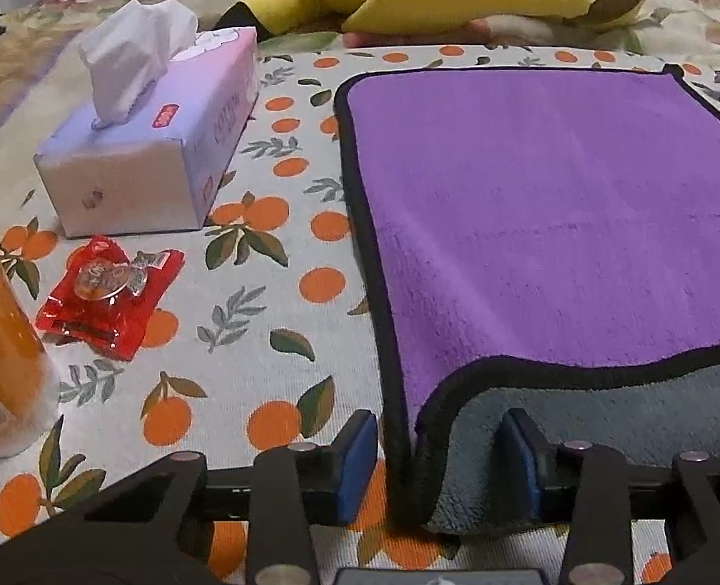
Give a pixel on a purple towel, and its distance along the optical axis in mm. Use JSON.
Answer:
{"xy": [574, 205], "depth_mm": 252}

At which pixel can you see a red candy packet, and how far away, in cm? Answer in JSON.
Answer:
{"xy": [107, 294], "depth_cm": 21.6}

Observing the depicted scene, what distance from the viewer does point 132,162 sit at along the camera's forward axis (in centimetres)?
23.0

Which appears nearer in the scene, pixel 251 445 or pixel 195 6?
pixel 251 445

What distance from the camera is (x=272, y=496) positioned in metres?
0.08

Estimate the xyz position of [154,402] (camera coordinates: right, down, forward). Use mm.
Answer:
(-81, 42, 193)

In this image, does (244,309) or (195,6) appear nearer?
(244,309)

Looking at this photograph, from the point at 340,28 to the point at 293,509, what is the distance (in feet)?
1.68

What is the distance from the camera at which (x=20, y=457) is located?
17.7cm

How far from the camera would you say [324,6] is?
51.4 centimetres

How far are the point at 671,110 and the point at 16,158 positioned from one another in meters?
0.51

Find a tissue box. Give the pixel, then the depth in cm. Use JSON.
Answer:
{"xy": [153, 141], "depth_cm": 22.5}

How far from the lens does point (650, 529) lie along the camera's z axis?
5.62 inches

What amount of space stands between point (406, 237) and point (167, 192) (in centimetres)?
11.8

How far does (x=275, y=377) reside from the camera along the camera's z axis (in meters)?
0.20

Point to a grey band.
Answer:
(667, 398)

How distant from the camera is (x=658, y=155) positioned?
0.28 meters

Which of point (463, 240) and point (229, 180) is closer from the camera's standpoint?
point (463, 240)

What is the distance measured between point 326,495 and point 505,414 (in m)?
0.06

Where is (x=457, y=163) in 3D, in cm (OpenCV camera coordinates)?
(5.2, -7.1, 28.0)

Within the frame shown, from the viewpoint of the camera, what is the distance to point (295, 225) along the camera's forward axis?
0.844 ft
